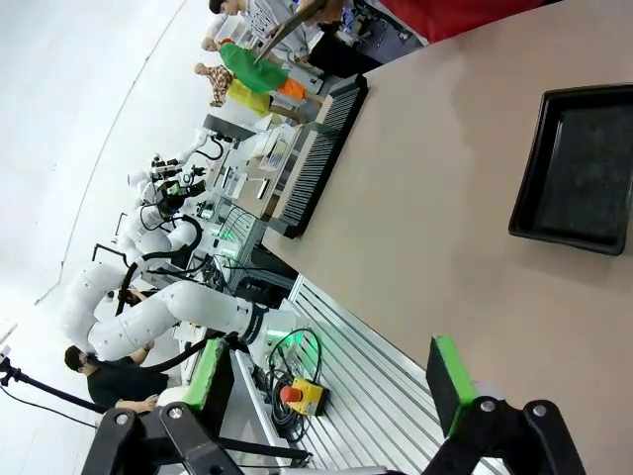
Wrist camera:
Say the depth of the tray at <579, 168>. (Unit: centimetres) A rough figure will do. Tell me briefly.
Along the camera's viewing axis, the tray at <579, 168> is 30 centimetres out.
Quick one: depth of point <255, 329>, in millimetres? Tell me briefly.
Point <255, 329> appears at a camera distance of 1009 millimetres.
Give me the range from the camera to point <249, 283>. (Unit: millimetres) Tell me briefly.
In camera coordinates, point <249, 283> has a depth of 2372 millimetres.
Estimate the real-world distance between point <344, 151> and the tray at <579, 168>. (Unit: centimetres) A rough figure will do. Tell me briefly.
A straight line from point <344, 151> to the tray at <579, 168> would be 63 centimetres long.
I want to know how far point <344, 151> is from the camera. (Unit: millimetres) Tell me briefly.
The depth of point <344, 151> is 877 millimetres.
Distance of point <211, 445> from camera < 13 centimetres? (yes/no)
yes
